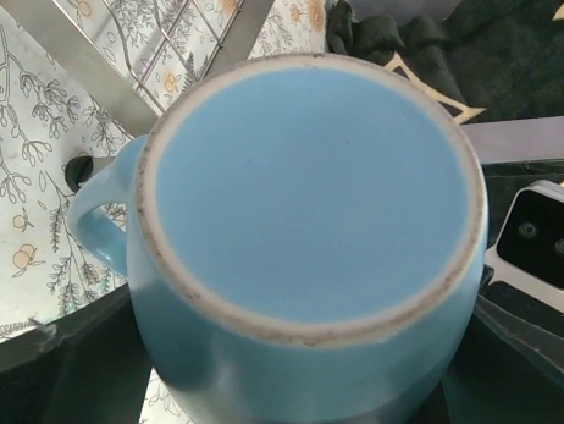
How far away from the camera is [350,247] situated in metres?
0.079

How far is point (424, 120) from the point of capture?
91 mm

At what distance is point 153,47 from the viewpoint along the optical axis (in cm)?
33.9

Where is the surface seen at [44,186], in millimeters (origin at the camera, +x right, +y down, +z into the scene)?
(-132, -14, 270)

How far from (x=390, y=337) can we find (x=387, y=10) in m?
0.689

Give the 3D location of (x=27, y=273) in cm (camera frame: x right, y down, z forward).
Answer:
(-13.9, 3.3, 26.3)

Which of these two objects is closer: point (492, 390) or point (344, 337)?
point (344, 337)

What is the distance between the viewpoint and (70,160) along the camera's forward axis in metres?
0.282

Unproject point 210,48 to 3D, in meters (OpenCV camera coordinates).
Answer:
(-0.058, -0.134, 0.394)

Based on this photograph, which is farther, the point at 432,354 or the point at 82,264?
the point at 82,264

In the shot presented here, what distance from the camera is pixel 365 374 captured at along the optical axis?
0.076 metres

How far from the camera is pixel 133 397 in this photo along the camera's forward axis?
4.82 inches

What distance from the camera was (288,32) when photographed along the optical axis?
50.6cm

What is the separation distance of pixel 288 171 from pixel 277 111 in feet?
0.044

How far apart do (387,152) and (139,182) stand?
45mm

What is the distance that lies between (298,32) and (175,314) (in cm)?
49.3

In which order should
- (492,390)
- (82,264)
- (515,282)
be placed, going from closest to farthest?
(492,390) → (515,282) → (82,264)

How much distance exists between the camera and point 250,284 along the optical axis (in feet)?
0.247

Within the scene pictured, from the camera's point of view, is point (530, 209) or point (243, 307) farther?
point (530, 209)

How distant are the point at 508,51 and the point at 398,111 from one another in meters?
0.516

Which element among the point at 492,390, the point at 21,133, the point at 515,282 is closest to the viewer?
the point at 492,390

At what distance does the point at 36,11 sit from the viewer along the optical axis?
0.197 meters
